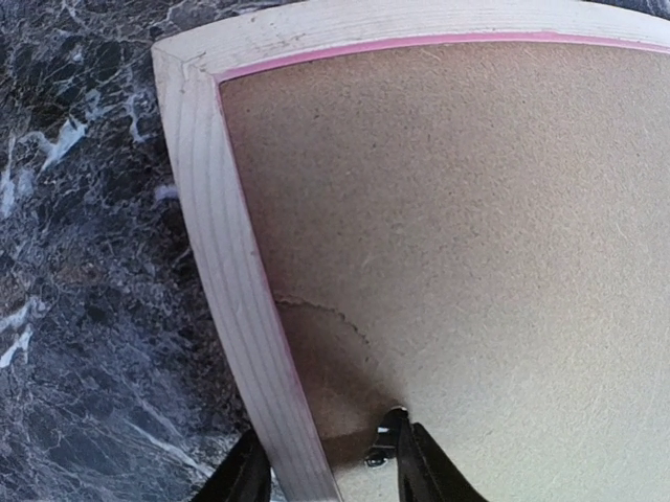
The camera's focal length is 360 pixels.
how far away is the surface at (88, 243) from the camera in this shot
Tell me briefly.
9.1cm, roughly.
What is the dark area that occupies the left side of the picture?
A dark surface with a white-veined marble pattern
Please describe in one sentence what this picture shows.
The picture shows a brown panel with a pale wooden frame and a pink inner edge, resting on a dark marbled surface, with a small shiny black object on the panel and dark gripper fingertips at the bottom edge.
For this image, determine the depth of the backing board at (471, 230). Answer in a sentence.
It's roughly 9.7cm from the lens.
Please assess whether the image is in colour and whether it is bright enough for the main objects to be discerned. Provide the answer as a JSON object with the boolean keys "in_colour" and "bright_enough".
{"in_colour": true, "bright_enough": true}
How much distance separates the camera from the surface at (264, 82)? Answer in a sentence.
It's about 8.9cm away.
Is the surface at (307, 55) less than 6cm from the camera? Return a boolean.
False
